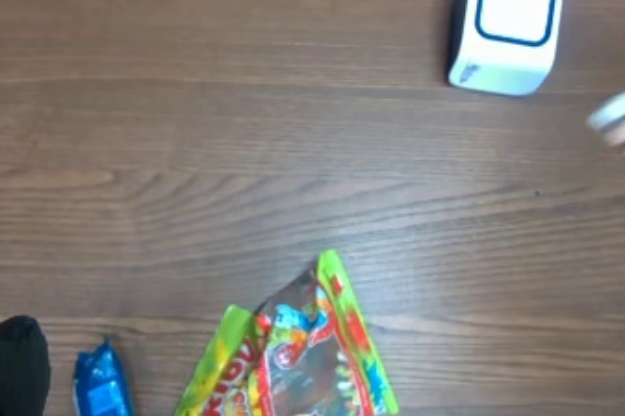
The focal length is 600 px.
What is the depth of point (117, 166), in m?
0.526
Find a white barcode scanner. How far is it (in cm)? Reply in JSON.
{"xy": [505, 34], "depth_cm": 54.9}
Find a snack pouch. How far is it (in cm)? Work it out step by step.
Pixel: (290, 377)
Edge pixels: (182, 396), (365, 330)
Span in pixels = √((365 - 182)² + (396 - 330)²) = 195 px
True span ≈ 15.1 cm
Depth = focal length · true span / span in pixels = 600 · 15.1 / 195 = 46.5 cm
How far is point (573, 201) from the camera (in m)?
0.578
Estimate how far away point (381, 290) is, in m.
0.525
